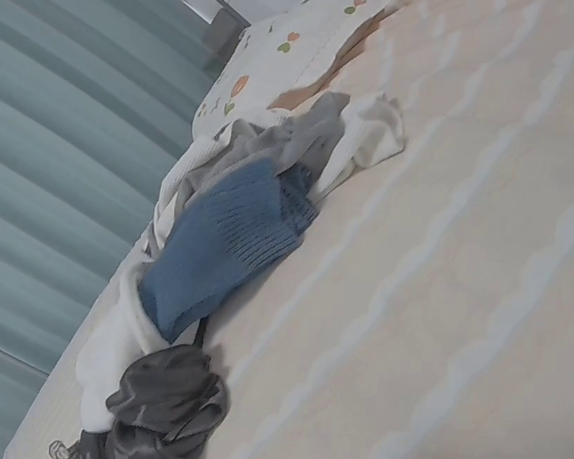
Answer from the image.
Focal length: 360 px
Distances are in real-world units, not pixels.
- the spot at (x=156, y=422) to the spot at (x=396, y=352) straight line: 7.3 in
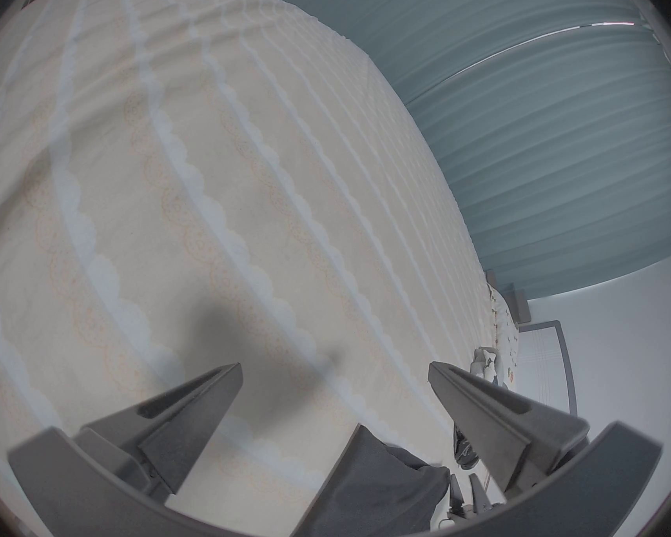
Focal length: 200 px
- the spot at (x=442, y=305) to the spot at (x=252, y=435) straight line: 15.2 in
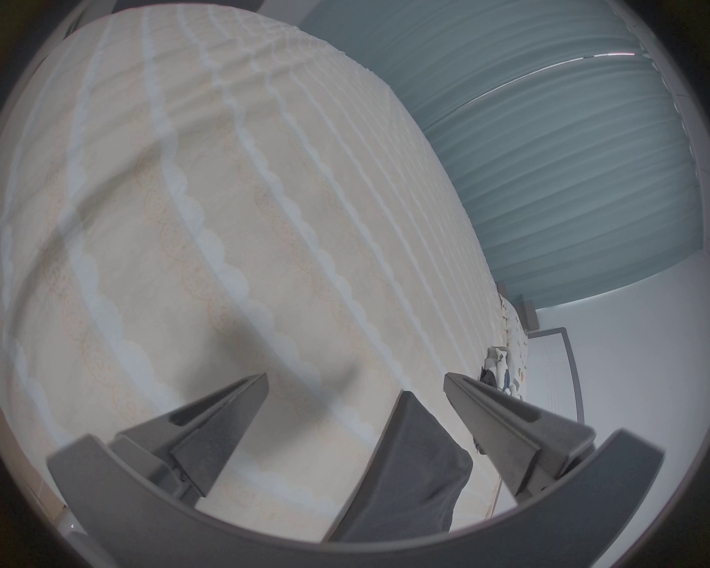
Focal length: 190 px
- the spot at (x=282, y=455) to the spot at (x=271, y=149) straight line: 10.1 in
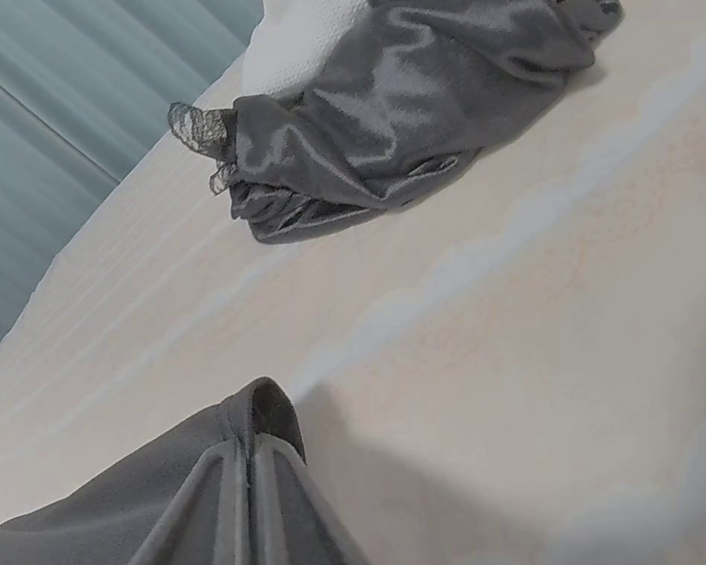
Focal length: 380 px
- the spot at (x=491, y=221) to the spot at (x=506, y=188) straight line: 0.5 in
